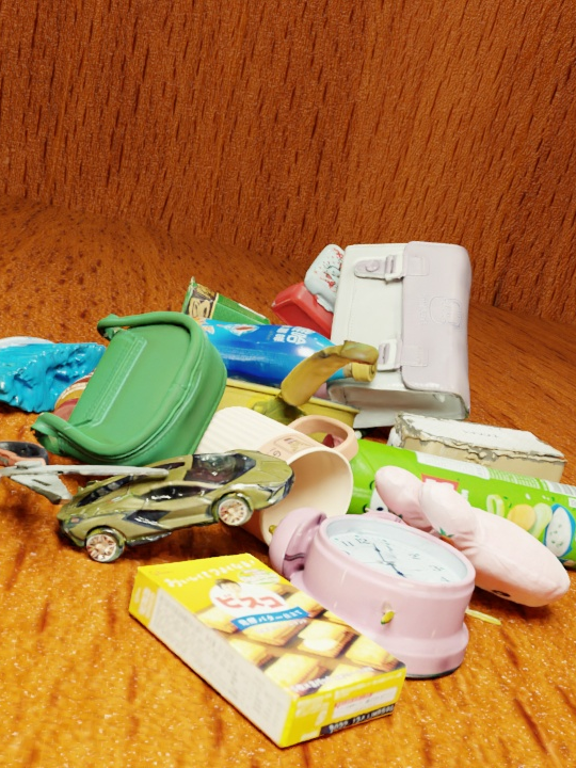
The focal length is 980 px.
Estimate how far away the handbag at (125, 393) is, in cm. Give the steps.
Edge pixels: (35, 419), (212, 419)
True span ≈ 13.2 cm
Span in pixels = 212 - 35 = 177 px
Depth = focal length × true span / span in pixels = 980 × 13.2 / 177 = 73.1 cm
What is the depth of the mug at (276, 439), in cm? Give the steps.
Edge pixels: (197, 449), (356, 449)
True span ≈ 12.0 cm
Span in pixels = 356 - 197 = 159 px
Depth = focal length × true span / span in pixels = 980 × 12.0 / 159 = 74.0 cm
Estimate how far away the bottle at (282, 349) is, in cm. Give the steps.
Edge pixels: (201, 320), (363, 378)
True span ≈ 17.6 cm
Span in pixels = √((363 - 201)² + (378 - 320)²) = 172 px
Depth = focal length × true span / span in pixels = 980 × 17.6 / 172 = 100.3 cm
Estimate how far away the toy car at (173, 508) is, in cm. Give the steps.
Edge pixels: (62, 533), (289, 467)
True span ≈ 15.5 cm
Span in pixels = √((289 - 62)² + (533 - 467)²) = 236 px
Depth = focal length × true span / span in pixels = 980 × 15.5 / 236 = 64.4 cm
